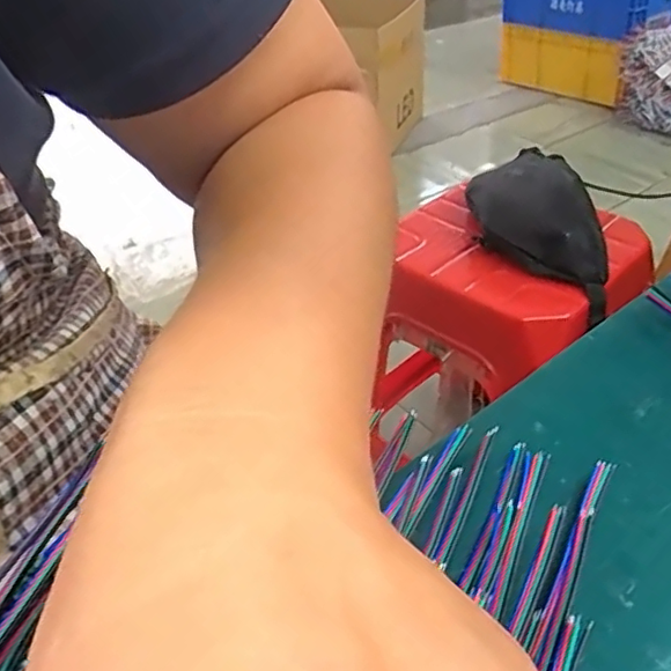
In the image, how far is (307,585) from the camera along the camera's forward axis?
0.110 meters

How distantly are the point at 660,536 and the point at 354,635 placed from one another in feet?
0.465

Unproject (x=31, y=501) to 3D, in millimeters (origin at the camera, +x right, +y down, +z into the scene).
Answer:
(-100, 55, 233)

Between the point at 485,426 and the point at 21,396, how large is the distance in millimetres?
159

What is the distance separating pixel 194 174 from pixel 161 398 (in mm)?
171

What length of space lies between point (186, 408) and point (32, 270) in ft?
0.323

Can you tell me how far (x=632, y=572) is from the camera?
0.633ft

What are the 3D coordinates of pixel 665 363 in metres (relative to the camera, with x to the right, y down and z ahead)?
(0.141, 0.012, 0.267)

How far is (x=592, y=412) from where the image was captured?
0.806 ft

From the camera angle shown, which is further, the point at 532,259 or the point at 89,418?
the point at 532,259

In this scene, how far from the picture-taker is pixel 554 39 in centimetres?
250.4

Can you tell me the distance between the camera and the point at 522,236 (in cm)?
72.0

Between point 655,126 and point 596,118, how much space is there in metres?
0.223

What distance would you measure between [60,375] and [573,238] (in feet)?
1.904

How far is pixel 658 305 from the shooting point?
0.924 feet

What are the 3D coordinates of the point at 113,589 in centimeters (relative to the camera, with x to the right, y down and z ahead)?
(-3.3, 3.8, 10.4)

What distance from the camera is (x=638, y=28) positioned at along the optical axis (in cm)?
219.1

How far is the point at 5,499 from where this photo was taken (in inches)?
8.73

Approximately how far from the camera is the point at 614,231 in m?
0.789

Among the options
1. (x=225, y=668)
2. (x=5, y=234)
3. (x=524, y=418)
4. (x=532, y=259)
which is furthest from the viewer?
(x=532, y=259)

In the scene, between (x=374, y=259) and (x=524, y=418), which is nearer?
(x=374, y=259)

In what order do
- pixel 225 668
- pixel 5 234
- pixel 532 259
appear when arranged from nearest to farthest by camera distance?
pixel 225 668, pixel 5 234, pixel 532 259

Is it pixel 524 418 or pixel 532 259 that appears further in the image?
pixel 532 259
